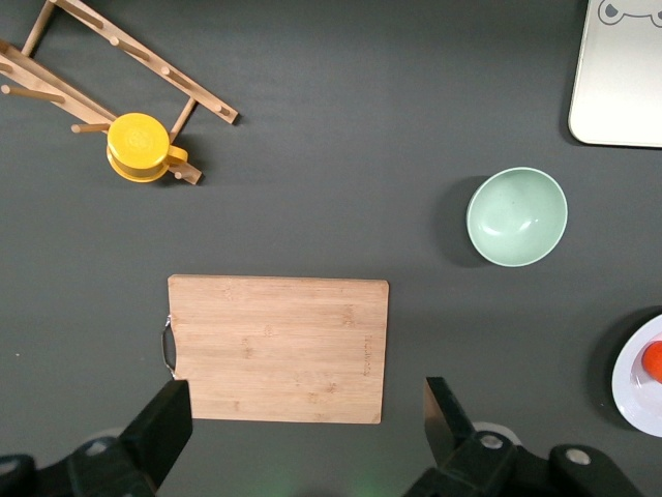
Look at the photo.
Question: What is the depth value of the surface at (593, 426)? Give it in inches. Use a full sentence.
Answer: Seen from the camera, the surface at (593, 426) lies at a depth of 26.1 inches.

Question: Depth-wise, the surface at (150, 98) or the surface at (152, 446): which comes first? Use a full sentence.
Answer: Checking the surface at (150, 98) against the surface at (152, 446), the one with less depth is the surface at (152, 446).

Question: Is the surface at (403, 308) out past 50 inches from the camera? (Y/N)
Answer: N

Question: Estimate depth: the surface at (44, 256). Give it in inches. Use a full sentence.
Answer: Along the camera's viewing axis, the surface at (44, 256) is 23.8 inches out.

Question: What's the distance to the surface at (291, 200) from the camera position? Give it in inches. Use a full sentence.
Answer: The range from the camera to the surface at (291, 200) is 23.1 inches.

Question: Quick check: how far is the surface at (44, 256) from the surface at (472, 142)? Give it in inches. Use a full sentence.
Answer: The straight-line distance between the surface at (44, 256) and the surface at (472, 142) is 25.9 inches.

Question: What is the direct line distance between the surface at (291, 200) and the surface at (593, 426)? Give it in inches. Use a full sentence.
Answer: The estimated distance from the surface at (593, 426) to the surface at (291, 200) is 24.4 inches.

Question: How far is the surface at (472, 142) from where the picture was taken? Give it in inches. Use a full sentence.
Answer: The surface at (472, 142) is at a depth of 22.3 inches.

